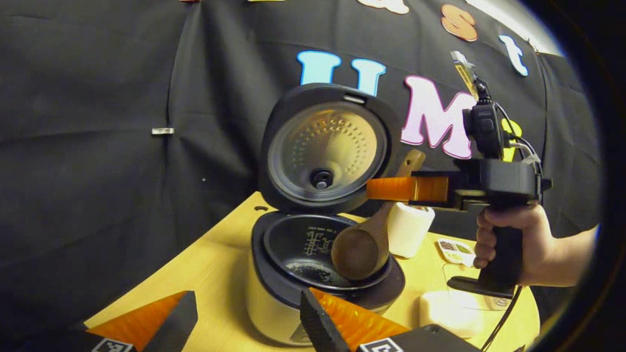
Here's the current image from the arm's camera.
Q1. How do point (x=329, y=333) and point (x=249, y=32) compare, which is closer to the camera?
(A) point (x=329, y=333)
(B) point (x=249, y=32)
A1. A

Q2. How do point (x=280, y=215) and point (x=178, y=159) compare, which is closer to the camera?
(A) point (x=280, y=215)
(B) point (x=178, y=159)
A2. A

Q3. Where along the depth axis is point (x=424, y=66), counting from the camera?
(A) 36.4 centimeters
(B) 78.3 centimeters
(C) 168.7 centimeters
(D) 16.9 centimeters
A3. B

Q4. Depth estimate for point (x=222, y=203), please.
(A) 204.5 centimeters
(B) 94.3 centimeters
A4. B

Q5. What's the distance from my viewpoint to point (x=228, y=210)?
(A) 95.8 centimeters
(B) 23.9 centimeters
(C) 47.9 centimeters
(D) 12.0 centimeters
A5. A

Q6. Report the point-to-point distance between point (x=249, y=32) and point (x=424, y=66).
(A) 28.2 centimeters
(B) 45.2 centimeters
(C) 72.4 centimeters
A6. C

